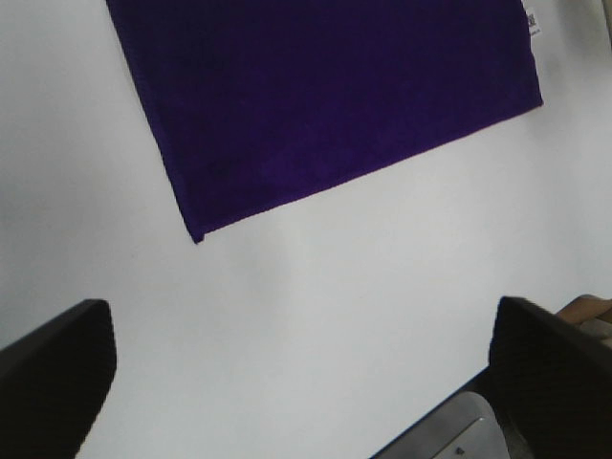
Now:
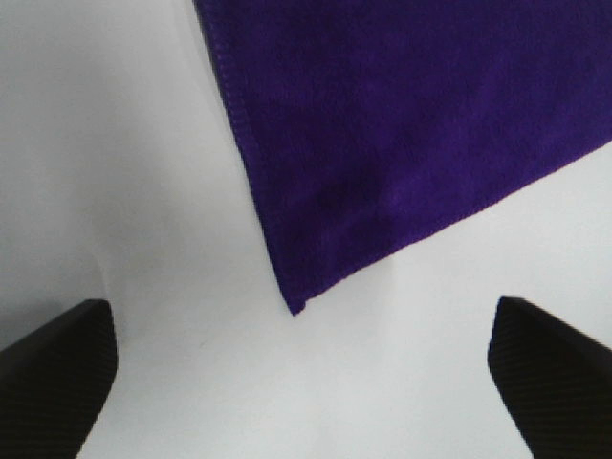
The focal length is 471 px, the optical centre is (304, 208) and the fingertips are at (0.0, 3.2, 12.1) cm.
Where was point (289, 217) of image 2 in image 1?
[189, 179]
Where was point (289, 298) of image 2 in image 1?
[192, 232]
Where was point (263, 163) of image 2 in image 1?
[170, 146]
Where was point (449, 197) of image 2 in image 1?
[308, 174]
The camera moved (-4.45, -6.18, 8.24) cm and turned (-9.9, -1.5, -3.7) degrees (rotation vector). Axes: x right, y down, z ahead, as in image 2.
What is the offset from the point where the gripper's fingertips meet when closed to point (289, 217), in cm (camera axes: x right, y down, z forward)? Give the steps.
Match in image 1: (189, 179)
Lens distortion: small
Without the rotation = (189, 179) rotated by (9.9, 1.5, 3.7) degrees = (204, 89)
Disparity in y = 89 − 217 = -128 px
Pixels from centre = 89 − 208 = -119 px
Depth = (focal length × move down − pixels from centre × move ahead) ÷ disparity = (471 × (-6.18) − (-119) × 8.24) ÷ (-128) = (-2910.78 − (-980.56)) ÷ (-128) = -1930.22 ÷ (-128) = 15.1 cm
Right of the camera = (x − centre x) × depth ÷ focal length = (289 − 304) × 15.1 ÷ 471 = -0.5 cm
Down from the camera = (y − centre y) × depth ÷ focal length = (217 − 208) × 15.1 ÷ 471 = 0.3 cm
From the fingertips = (right, down, depth) − fingertips = (-0.5, 0.3, 15.1) − (0.0, 3.2, 12.1) = (-0.5, -2.9, 3.0) cm
If I closed now, would that point be between the fingertips? no
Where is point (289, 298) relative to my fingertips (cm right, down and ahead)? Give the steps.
Match in image 1: (192, 232)
Lens distortion: small
Without the rotation = (192, 232) rotated by (9.9, 1.5, 3.7) degrees = (206, 144)
Disparity in y = 144 − 298 = -154 px
Pixels from centre = 144 − 208 = -64 px
Depth = (focal length × move down − pixels from centre × move ahead) ÷ disparity = (471 × (-6.18) − (-64) × 8.24) ÷ (-154) = (-2910.78 − (-527.36)) ÷ (-154) = -2383.42 ÷ (-154) = 15.5 cm
Right of the camera = (x − centre x) × depth ÷ focal length = (289 − 304) × 15.5 ÷ 471 = -0.5 cm
Down from the camera = (y − centre y) × depth ÷ focal length = (298 − 208) × 15.5 ÷ 471 = 3.0 cm
From the fingertips = (right, down, depth) − fingertips = (-0.5, 3.0, 15.5) − (0.0, 3.2, 12.1) = (-0.5, -0.2, 3.4) cm
If I closed now, would that point be between the fingertips? no
